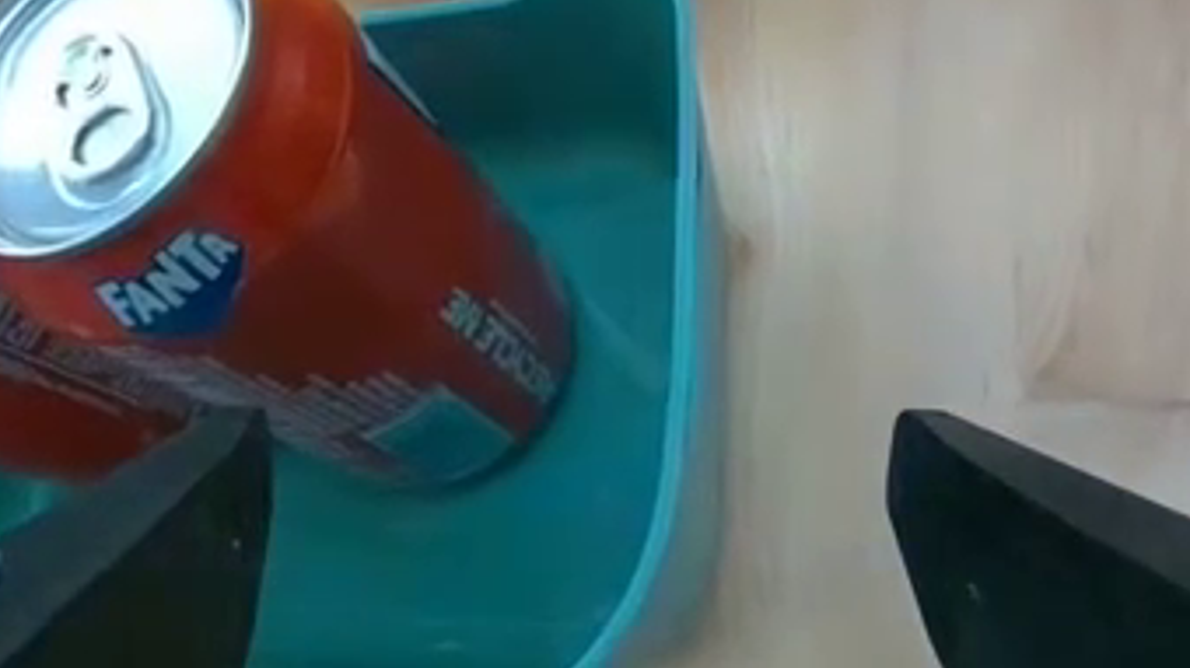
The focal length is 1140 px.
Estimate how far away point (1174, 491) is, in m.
0.20
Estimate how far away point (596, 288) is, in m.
0.25
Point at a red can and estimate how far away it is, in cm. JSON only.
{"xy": [211, 194], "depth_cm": 14.6}
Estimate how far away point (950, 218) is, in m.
0.23
